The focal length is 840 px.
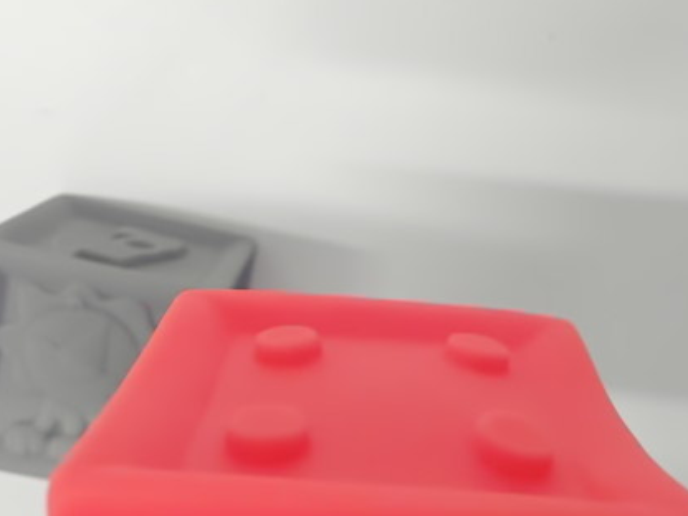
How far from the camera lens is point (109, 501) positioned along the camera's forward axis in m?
0.072

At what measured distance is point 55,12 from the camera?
0.724ft

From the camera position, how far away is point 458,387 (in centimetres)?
9.4

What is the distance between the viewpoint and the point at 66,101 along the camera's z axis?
0.741ft

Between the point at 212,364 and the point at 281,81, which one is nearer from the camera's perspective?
the point at 212,364

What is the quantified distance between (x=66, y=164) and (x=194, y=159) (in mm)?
34

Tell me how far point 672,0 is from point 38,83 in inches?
6.44

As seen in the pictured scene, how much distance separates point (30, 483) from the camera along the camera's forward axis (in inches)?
9.95

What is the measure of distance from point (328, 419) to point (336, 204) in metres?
0.148

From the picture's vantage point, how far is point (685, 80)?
21.7cm

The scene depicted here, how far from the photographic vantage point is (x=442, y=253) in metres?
0.231

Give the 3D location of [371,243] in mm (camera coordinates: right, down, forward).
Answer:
(8, -4, 231)

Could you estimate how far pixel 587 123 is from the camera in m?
0.221

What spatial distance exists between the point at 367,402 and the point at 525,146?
0.488 ft

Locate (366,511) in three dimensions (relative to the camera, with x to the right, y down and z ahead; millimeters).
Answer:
(2, 22, 71)

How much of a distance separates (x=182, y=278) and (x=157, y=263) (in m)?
0.016

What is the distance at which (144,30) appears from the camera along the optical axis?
0.221 m

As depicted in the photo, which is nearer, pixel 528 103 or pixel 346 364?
pixel 346 364

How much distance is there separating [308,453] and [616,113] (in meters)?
0.170

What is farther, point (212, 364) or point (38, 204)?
point (38, 204)

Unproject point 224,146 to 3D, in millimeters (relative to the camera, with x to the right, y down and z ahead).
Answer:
(-32, -30, 227)
